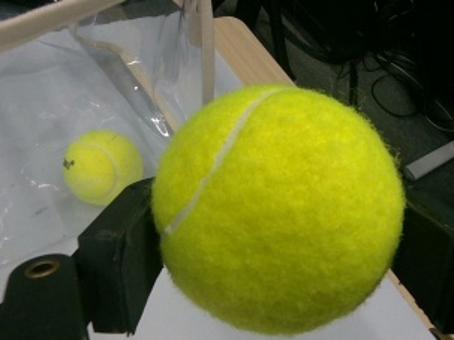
Input: Given the bag and the yellow-green tennis ball seen at (277,204), return the one farther from the camera.
Output: The bag
Input: Can you estimate how wide the yellow-green tennis ball seen at (277,204) actually is?
Output: About 5.8 centimeters
